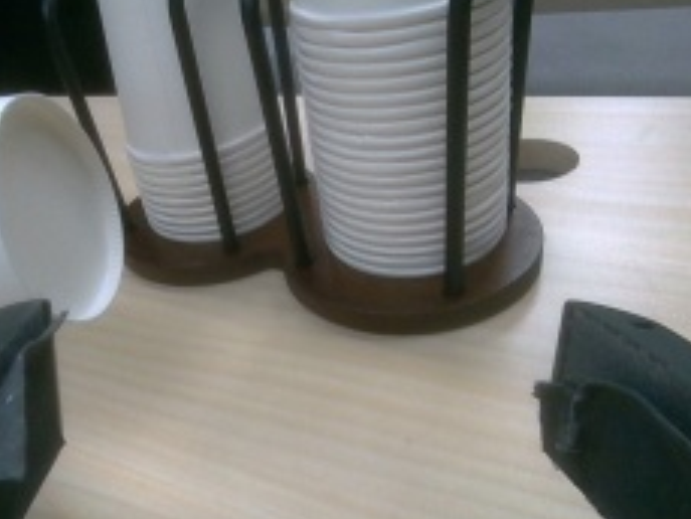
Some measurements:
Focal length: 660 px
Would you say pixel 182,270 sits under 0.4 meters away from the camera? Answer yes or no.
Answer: yes
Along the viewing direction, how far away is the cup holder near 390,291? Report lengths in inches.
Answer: 10.0 inches
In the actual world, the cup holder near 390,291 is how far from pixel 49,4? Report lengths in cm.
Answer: 18.5 centimeters
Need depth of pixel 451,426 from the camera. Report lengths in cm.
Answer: 21.1 centimeters
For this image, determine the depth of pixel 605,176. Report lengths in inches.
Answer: 12.9 inches
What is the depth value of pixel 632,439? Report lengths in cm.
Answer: 8.3 centimeters
